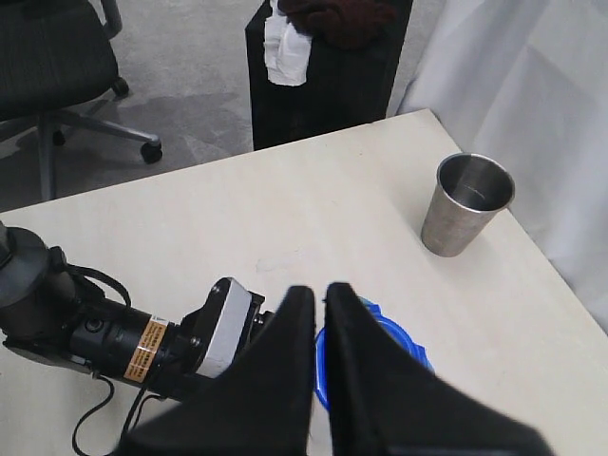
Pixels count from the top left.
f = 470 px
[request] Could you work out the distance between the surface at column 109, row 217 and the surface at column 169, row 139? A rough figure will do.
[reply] About 1114mm.
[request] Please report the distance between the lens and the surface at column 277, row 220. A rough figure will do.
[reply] About 633mm.
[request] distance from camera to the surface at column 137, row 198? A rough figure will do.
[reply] About 637mm.
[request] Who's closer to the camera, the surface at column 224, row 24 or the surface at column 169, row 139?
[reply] The surface at column 169, row 139.
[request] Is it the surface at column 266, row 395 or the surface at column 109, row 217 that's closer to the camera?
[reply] The surface at column 266, row 395.
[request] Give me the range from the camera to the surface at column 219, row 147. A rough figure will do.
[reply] About 1668mm.
